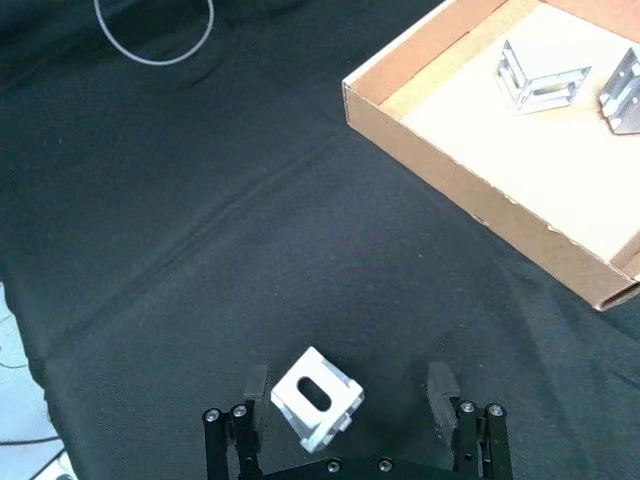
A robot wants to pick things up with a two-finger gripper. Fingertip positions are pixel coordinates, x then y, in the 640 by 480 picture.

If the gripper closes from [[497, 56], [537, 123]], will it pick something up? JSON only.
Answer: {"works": true}

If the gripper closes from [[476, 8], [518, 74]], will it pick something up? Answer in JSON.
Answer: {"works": false, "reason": "finger_hits_object"}

